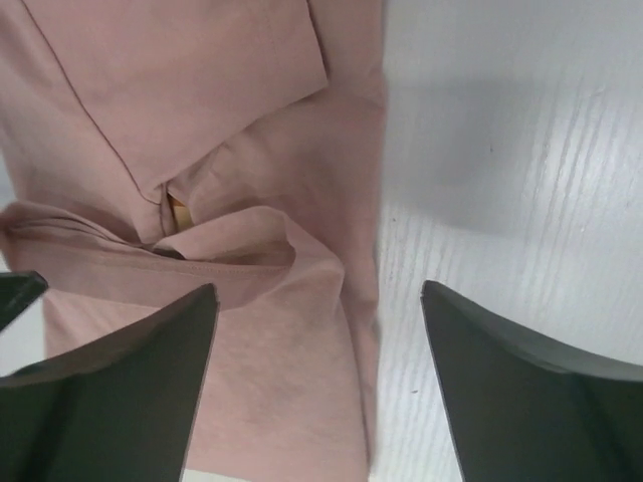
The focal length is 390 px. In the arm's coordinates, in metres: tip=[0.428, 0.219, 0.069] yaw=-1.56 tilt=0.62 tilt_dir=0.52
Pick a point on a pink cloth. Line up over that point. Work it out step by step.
Pink cloth: at (239, 107)
Where the gripper would land: (347, 256)
Error right in the image ~ -0.053 m
Error up in the image ~ 0.067 m
Image right, in the arm's axes = (cos(yaw), sin(yaw)) = (cos(-1.56), sin(-1.56)) = (0.011, -1.000)
Image up, in the arm's axes = (-sin(yaw), cos(yaw)) = (1.000, 0.011)
Move = error right * image right + error up * image up = -0.053 * (0.011, -1.000) + 0.067 * (1.000, 0.011) = (0.066, 0.054) m
New position = tip + move = (0.428, 0.219) + (0.066, 0.054) = (0.494, 0.273) m
Length of the move = sqrt(0.066**2 + 0.054**2) = 0.085 m
Lined up before moving (within 0.02 m)? 0.085 >= 0.02, so no
